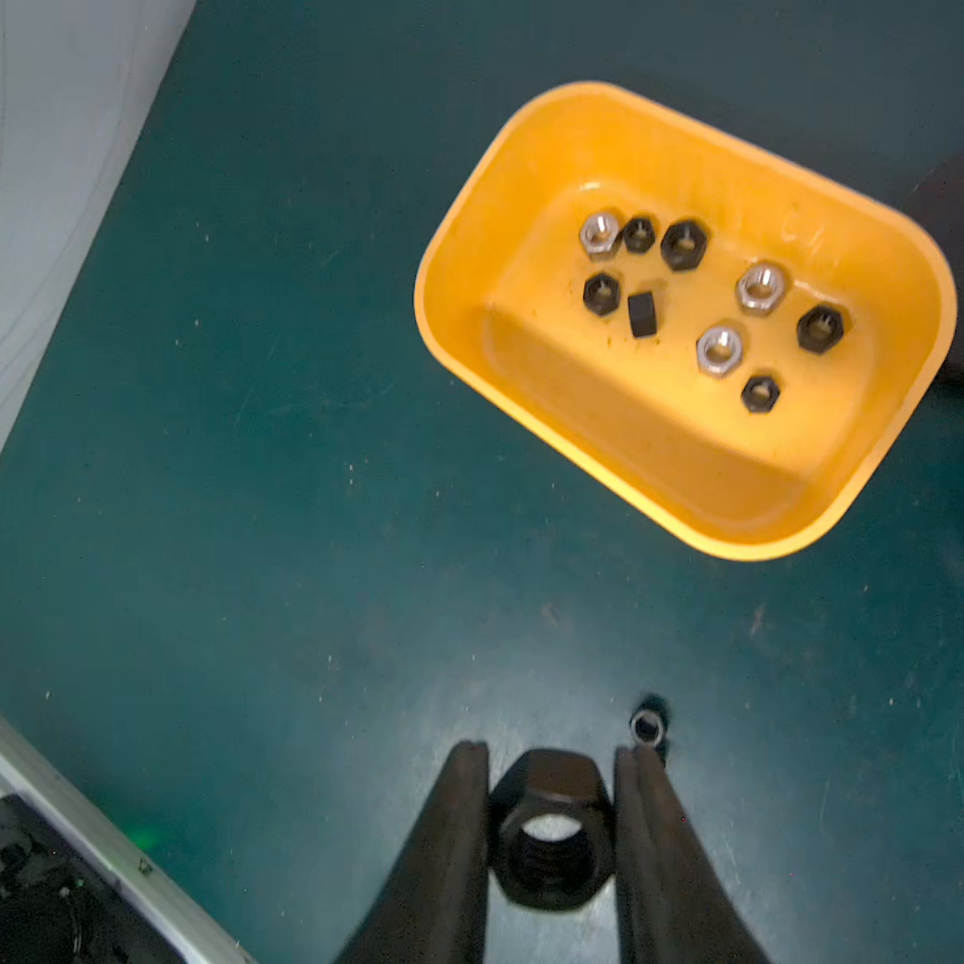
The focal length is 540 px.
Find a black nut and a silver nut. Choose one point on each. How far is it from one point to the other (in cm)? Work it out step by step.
Black nut: at (563, 794), depth ≈ 8.0 cm
Silver nut: at (761, 286), depth ≈ 31.0 cm
Gap across the image ≈ 19.1 cm
Depth gap = 31.0 - 8.0 = 23.0 cm
Distance = sqrt(gap across the image^2 + depth gap^2) = sqrt(19.1^2 + 23.0^2) = 29.9 cm
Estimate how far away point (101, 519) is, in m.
0.42
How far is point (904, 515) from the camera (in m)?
0.28
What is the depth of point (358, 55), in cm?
43.6
